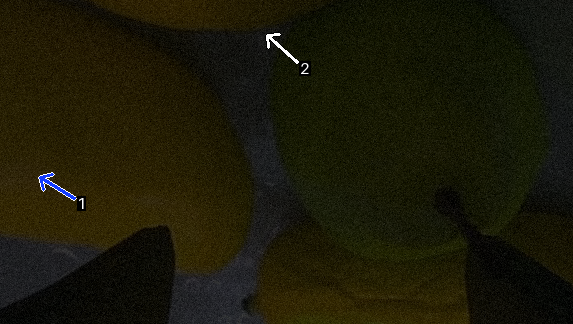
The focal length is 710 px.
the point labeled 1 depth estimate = 171 mm.
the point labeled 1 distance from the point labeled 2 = 75 mm.
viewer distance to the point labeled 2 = 207 mm.
